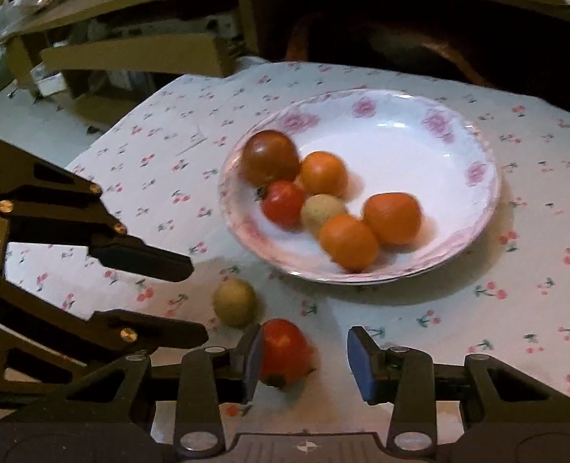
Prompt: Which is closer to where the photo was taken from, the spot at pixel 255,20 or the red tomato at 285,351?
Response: the red tomato at 285,351

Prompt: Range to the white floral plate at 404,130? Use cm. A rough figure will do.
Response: about 27 centimetres

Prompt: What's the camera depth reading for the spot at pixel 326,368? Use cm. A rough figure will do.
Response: about 18 centimetres

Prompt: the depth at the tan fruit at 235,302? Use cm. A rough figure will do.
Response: about 20 centimetres

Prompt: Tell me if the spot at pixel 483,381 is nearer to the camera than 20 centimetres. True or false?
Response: true

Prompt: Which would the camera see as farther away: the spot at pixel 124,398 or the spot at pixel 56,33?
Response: the spot at pixel 56,33

